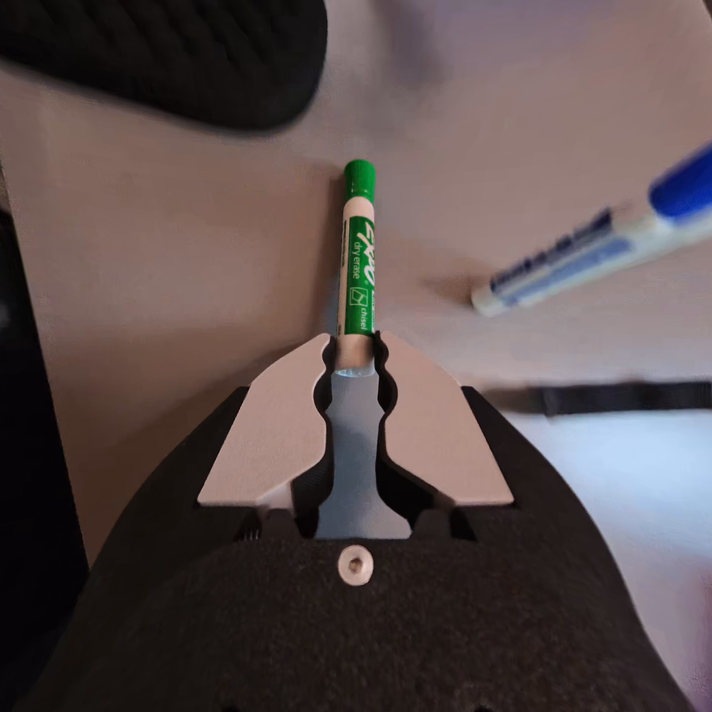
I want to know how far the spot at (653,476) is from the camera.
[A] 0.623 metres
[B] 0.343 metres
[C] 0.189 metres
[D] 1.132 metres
C
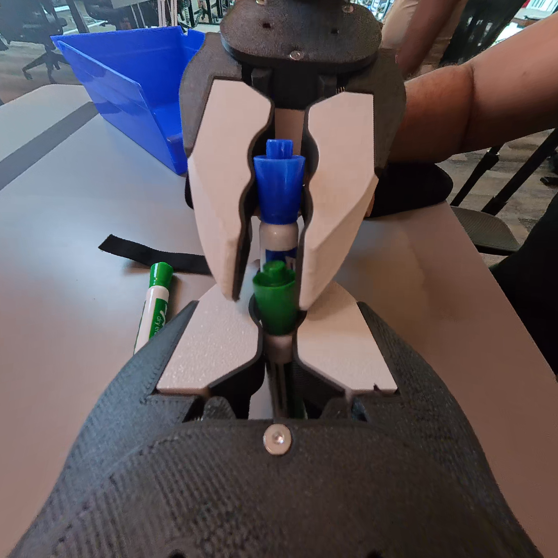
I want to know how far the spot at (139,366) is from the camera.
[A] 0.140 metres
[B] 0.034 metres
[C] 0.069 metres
C
